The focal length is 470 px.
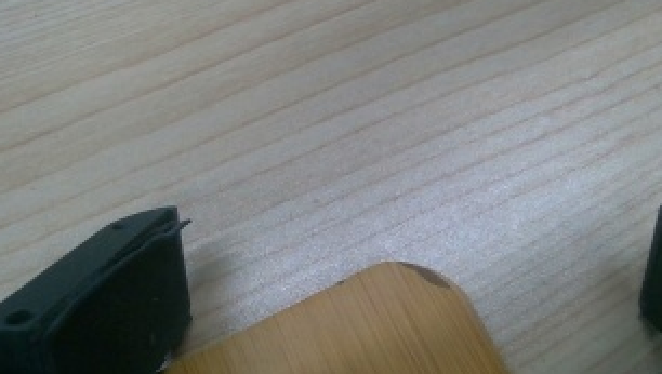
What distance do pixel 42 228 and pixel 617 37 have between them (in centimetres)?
14.8

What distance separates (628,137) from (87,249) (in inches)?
4.51

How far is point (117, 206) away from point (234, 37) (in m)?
0.052

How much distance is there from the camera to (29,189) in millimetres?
113

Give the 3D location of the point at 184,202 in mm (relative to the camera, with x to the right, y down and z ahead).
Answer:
(-33, 3, 109)

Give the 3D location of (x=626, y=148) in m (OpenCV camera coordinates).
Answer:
(0.070, -0.009, 0.107)

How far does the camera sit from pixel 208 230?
10.6 centimetres

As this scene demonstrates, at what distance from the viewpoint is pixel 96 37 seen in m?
0.129

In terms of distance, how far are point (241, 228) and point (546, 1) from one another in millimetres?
101

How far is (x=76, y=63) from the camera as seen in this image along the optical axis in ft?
0.414

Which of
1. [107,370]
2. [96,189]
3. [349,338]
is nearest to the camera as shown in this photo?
[107,370]

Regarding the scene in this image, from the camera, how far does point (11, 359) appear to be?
0.173ft

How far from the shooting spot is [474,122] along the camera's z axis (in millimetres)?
112

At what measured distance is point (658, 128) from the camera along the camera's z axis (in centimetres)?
10.8

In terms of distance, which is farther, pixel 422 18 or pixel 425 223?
pixel 422 18

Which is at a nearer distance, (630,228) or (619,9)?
(630,228)

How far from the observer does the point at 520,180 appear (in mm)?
105

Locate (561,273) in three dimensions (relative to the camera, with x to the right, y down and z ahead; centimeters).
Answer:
(4.9, 1.9, 9.7)

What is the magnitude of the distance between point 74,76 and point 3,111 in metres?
0.019

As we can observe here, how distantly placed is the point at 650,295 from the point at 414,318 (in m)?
0.046

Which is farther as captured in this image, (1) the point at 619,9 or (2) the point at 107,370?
(1) the point at 619,9

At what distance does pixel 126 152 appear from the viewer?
0.115m

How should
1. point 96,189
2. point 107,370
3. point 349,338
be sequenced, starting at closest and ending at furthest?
point 107,370 → point 349,338 → point 96,189
